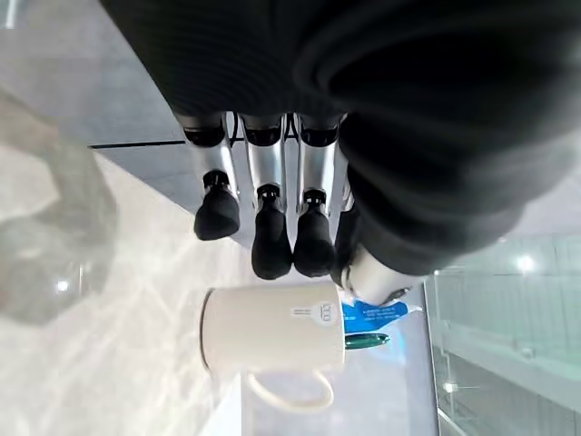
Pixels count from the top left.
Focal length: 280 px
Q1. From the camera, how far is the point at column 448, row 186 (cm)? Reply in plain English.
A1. Along the camera's viewing axis, the point at column 448, row 186 is 5.6 centimetres out.

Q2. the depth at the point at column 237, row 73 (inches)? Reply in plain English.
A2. The point at column 237, row 73 has a depth from the camera of 2.6 inches.

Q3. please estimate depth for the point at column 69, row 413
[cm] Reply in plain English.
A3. In camera coordinates, the point at column 69, row 413 has a depth of 9.3 centimetres.

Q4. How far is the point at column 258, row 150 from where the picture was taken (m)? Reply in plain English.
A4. From where the picture was taken, the point at column 258, row 150 is about 0.134 metres away.

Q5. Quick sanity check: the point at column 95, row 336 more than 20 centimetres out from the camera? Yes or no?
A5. no

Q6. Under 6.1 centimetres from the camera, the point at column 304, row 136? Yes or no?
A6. no

